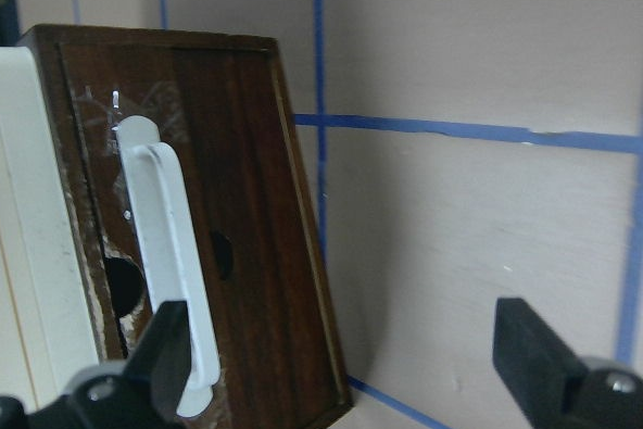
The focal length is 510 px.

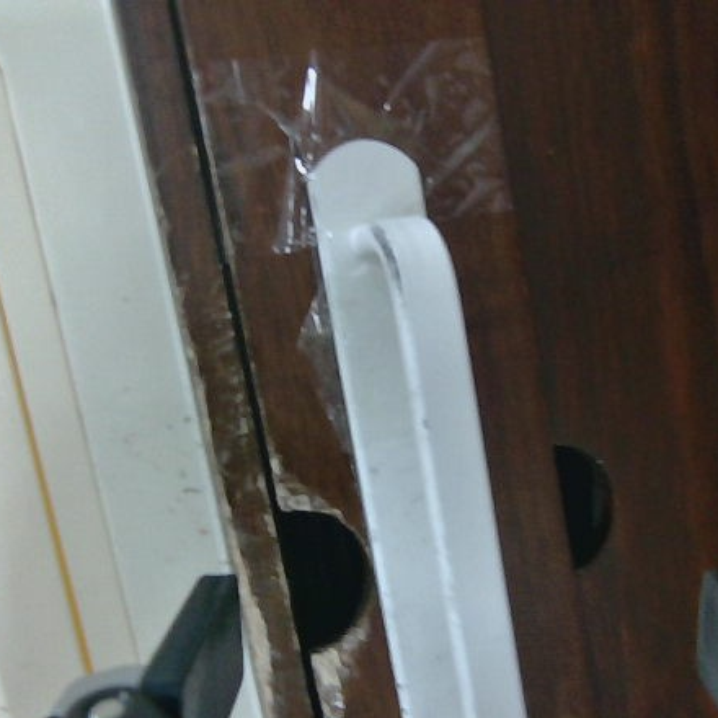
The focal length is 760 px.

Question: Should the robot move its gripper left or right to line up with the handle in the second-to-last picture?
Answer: Left.

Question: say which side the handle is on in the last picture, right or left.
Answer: Right.

